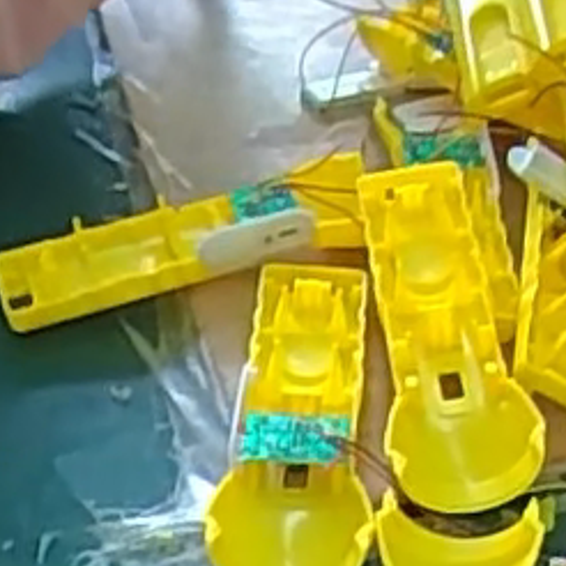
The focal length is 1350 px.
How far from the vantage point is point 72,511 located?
47.7cm

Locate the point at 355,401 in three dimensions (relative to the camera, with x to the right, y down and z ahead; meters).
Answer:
(0.027, 0.044, 0.498)

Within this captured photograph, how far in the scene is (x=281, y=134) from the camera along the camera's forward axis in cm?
68.6

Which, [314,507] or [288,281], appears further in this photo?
[288,281]

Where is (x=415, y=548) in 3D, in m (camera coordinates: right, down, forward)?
(0.044, 0.088, 0.445)

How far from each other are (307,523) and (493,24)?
11.37 inches

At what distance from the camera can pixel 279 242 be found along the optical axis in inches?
22.31

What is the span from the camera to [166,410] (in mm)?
521

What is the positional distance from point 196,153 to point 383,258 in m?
0.184

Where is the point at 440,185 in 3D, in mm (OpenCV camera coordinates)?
(64, -40, 547)

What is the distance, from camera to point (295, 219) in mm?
566

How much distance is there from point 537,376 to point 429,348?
0.043 m

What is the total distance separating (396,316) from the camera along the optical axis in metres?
0.514

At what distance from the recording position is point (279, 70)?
74.6cm

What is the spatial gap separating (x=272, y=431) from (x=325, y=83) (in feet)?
1.017

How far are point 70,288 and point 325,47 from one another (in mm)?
245

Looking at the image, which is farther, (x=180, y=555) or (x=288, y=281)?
(x=288, y=281)

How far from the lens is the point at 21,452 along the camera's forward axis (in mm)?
505

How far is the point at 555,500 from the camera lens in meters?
0.470

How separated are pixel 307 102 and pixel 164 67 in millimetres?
93

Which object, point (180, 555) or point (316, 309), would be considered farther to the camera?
point (316, 309)
